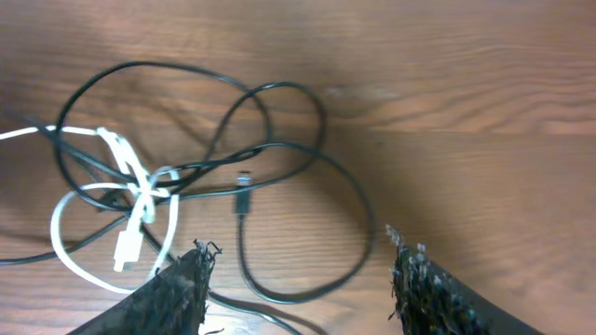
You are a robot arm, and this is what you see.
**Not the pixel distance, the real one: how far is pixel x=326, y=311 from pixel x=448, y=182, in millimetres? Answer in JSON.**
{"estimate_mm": 188}

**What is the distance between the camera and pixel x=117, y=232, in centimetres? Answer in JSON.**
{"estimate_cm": 26.8}

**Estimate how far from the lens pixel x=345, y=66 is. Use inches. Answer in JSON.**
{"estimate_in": 13.6}

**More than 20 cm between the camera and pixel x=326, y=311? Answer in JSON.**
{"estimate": true}

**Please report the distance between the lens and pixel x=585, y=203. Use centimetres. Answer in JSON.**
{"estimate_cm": 35.0}

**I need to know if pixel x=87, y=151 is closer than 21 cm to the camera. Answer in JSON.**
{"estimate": false}

